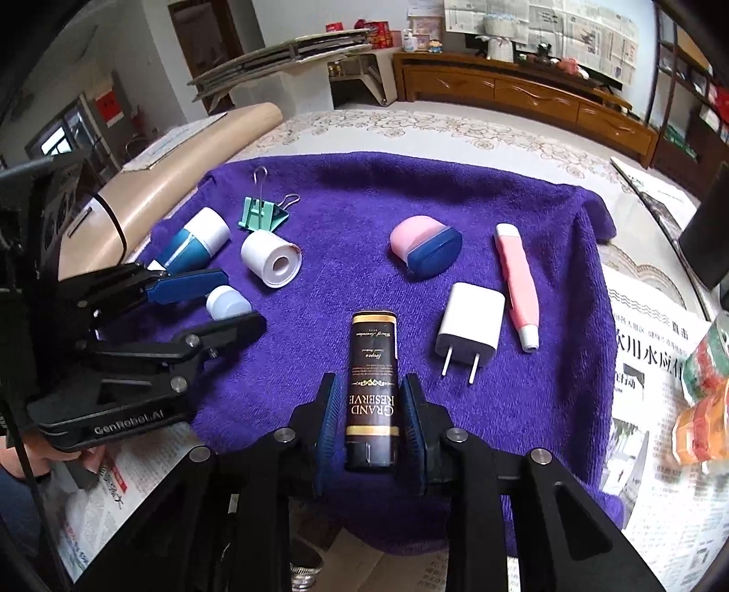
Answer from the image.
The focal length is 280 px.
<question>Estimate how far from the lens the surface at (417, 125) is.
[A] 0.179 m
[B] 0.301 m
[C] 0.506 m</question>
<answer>[B] 0.301 m</answer>
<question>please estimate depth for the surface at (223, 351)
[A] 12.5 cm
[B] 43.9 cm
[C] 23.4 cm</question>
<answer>[A] 12.5 cm</answer>
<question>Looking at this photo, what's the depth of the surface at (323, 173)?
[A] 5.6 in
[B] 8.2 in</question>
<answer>[B] 8.2 in</answer>
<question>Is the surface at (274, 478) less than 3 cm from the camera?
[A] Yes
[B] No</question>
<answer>[B] No</answer>
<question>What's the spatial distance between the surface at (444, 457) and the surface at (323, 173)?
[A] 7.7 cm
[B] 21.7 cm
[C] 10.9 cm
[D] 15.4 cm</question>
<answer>[B] 21.7 cm</answer>
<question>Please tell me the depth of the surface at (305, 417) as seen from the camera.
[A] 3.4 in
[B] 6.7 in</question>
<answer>[A] 3.4 in</answer>
